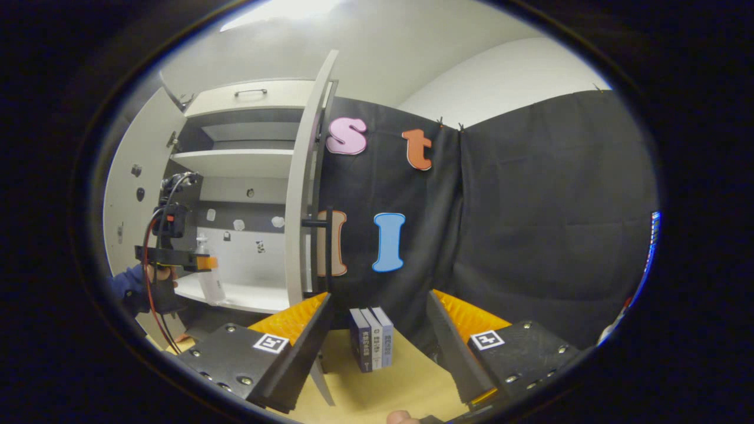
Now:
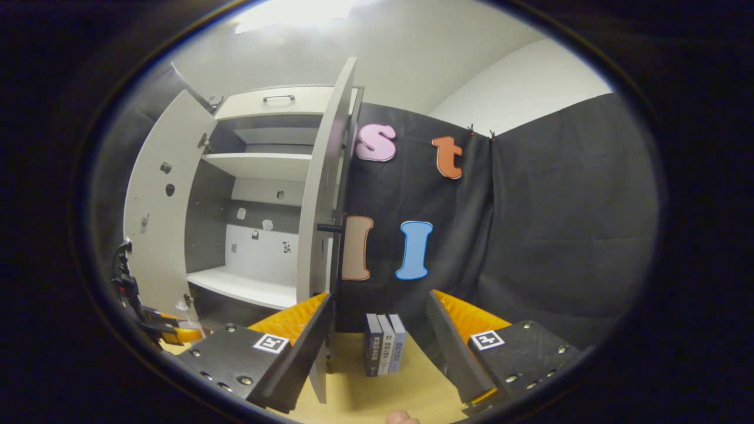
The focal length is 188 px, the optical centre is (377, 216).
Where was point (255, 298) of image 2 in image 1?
[234, 303]
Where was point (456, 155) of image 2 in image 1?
[425, 147]
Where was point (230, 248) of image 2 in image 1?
[202, 252]
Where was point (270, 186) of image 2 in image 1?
[240, 184]
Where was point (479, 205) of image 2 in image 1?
[449, 196]
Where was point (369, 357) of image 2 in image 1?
[361, 353]
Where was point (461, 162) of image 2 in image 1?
[431, 154]
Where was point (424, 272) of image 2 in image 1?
[400, 263]
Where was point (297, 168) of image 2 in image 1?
[269, 163]
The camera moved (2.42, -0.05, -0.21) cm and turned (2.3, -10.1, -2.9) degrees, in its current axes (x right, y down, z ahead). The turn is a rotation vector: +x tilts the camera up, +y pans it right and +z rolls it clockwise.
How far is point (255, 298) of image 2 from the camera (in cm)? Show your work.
In image 1: (234, 303)
Lens distortion: too large to triangulate
Estimated depth: about 40.8 cm
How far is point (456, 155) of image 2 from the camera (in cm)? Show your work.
In image 1: (425, 147)
Lens distortion: too large to triangulate
Estimated depth: about 92.7 cm
